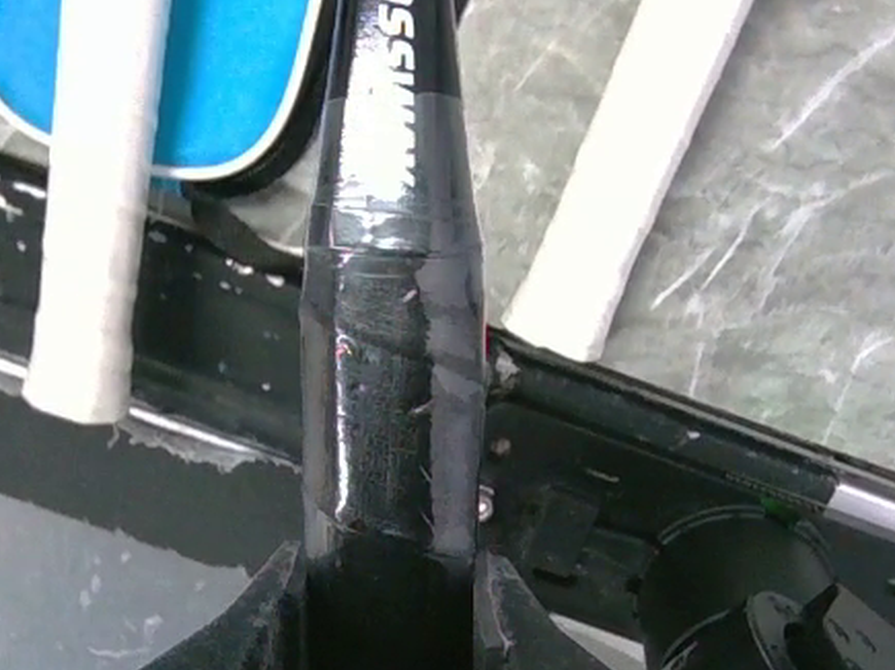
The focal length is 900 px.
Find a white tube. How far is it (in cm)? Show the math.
Pixel: (118, 120)
Endpoints: (48, 187), (144, 197)
Apparent size = sqrt((144 - 48)^2 + (197 - 187)^2) = 97 px
Actual size: about 2.6 cm
Distance from the camera = focal length * actual size / apparent size = 900 * 2.6 / 97 = 24.1 cm
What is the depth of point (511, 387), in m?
0.29
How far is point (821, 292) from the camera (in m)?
0.27
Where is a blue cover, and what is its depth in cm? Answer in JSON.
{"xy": [245, 9], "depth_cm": 23.7}
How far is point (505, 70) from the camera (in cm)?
25.3
